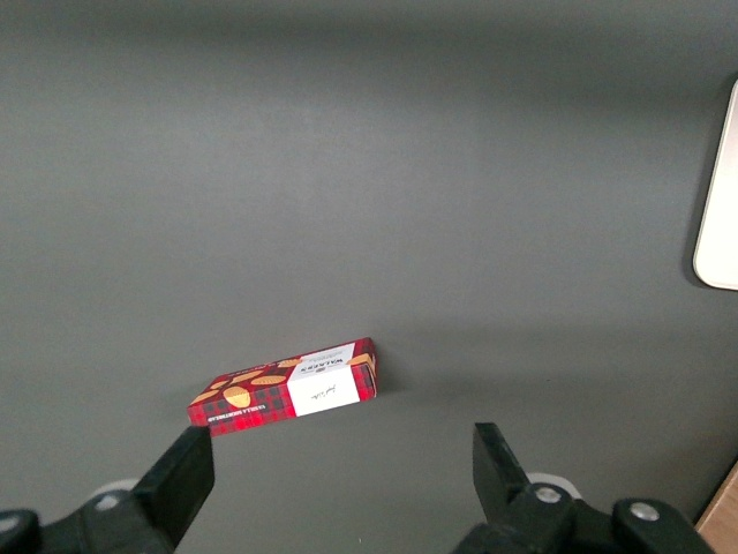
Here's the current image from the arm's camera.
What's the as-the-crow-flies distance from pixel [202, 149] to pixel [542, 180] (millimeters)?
408 mm
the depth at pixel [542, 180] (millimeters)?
530 mm
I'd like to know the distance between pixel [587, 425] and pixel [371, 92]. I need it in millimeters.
497 mm
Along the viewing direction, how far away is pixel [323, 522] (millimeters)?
613 mm
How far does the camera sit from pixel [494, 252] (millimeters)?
545 mm
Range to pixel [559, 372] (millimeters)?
569 mm
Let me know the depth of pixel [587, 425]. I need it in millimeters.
579 mm
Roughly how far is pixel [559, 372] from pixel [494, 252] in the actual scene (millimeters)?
178 mm
